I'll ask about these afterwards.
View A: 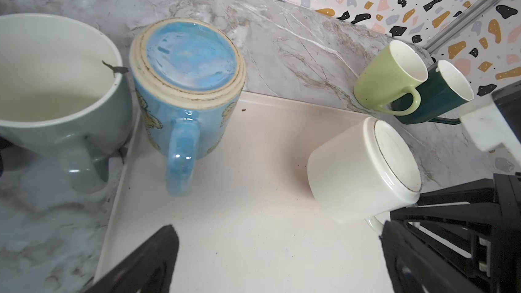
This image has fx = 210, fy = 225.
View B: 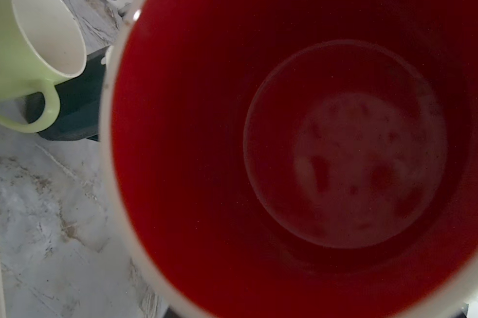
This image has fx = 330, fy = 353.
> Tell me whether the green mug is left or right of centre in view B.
left
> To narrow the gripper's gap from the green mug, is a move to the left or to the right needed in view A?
right
